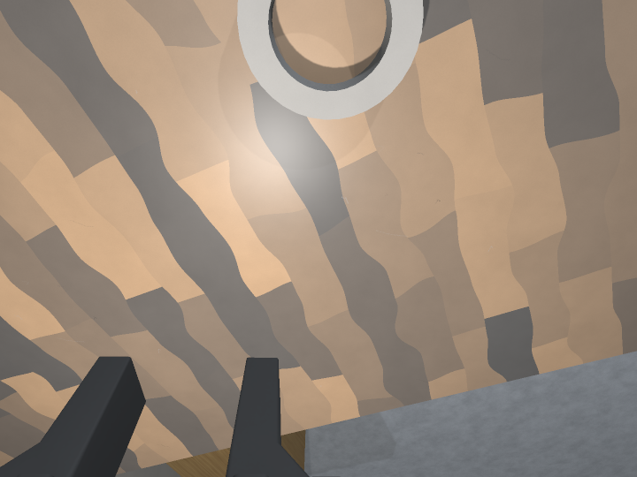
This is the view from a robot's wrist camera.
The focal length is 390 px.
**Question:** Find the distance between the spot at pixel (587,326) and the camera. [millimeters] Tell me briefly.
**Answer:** That's 409 millimeters.

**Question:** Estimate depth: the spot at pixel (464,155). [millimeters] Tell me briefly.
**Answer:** The depth is 310 millimeters.

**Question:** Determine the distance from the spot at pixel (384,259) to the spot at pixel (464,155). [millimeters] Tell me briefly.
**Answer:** Straight line: 114 millimeters.

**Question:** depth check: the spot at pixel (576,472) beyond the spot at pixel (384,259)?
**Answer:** Yep

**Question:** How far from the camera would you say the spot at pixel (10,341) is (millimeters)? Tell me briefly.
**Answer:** Roughly 423 millimeters.

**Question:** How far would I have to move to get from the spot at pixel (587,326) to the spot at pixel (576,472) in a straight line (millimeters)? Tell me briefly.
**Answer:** About 2201 millimeters, straight-line.

